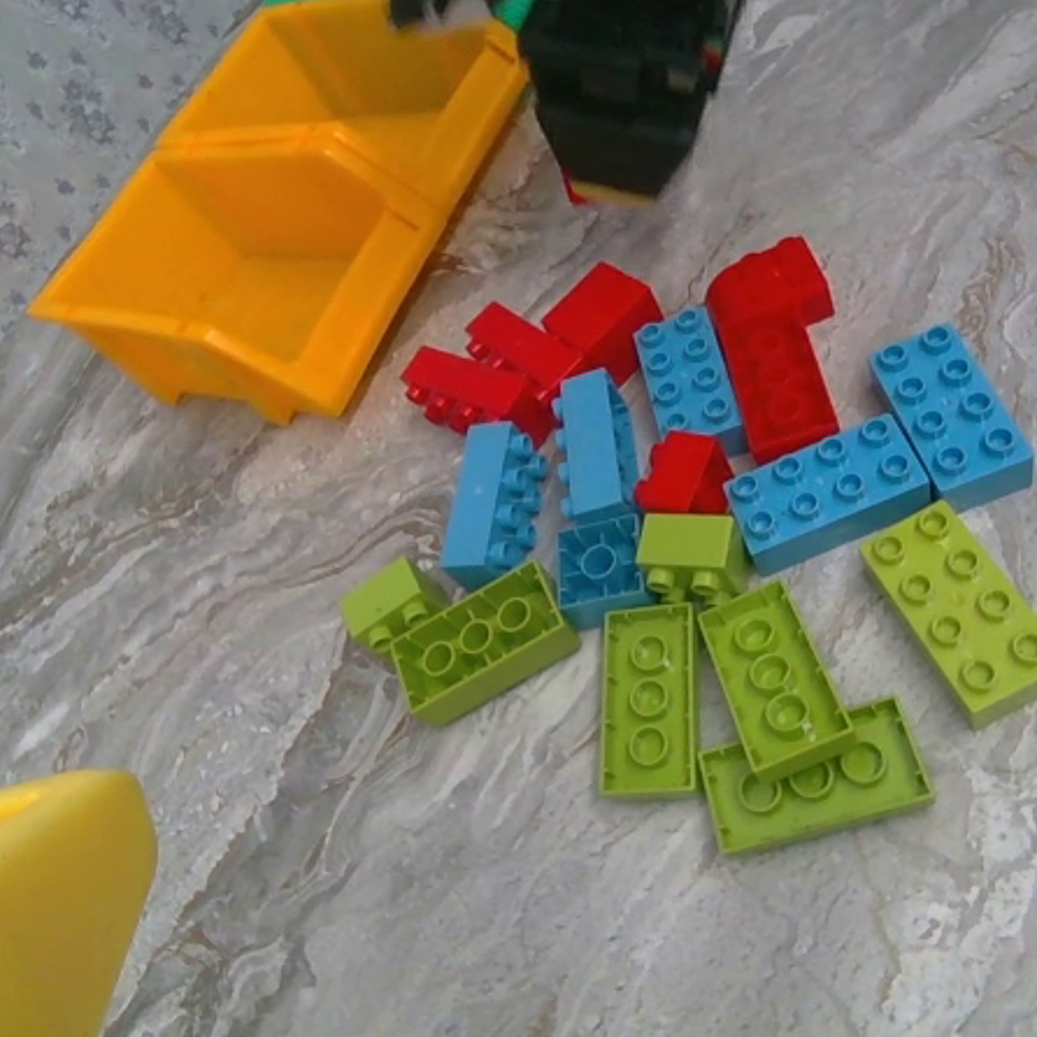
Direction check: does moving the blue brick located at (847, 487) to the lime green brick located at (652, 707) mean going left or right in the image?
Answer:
Left
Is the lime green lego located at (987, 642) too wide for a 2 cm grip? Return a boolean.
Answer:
True
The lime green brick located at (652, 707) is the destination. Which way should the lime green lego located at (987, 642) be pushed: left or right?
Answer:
Left
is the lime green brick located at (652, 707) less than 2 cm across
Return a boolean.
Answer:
False
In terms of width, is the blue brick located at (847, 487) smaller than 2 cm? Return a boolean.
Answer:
False
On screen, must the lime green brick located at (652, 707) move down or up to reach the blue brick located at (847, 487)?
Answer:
Up
